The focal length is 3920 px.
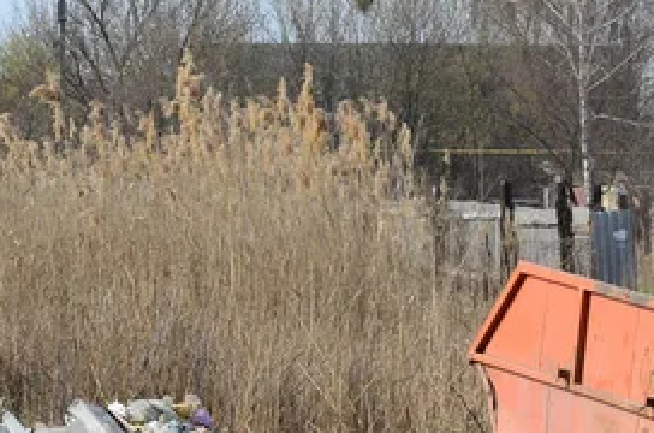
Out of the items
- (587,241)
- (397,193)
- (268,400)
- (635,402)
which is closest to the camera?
(635,402)

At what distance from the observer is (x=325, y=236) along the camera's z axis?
87.8 ft

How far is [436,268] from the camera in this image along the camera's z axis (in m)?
27.1

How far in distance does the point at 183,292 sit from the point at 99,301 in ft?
2.52

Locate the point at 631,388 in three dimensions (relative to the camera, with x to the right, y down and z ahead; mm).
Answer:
(1499, 848, 19294)

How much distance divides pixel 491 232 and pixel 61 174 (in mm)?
4139

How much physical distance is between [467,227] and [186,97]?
279 centimetres

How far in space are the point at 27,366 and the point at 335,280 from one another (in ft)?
9.90

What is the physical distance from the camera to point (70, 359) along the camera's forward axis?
23932 millimetres

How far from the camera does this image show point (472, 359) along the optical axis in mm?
21960

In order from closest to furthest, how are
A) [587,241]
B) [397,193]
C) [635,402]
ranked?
[635,402], [397,193], [587,241]

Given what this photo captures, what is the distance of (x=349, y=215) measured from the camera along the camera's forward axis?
2706cm

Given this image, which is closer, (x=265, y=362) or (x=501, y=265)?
(x=265, y=362)

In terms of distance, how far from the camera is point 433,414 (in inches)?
959

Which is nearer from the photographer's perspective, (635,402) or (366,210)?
(635,402)

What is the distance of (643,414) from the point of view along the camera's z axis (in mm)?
18950

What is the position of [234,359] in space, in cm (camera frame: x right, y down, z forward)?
(-58, 89, 2436)

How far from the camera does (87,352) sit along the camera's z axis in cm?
2407

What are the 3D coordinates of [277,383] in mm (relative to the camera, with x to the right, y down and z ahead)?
(-301, 1022, 23961)

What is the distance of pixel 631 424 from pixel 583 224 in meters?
30.0

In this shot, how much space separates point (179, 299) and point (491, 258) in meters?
4.17

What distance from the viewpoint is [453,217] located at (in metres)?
28.0

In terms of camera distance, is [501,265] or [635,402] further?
[501,265]
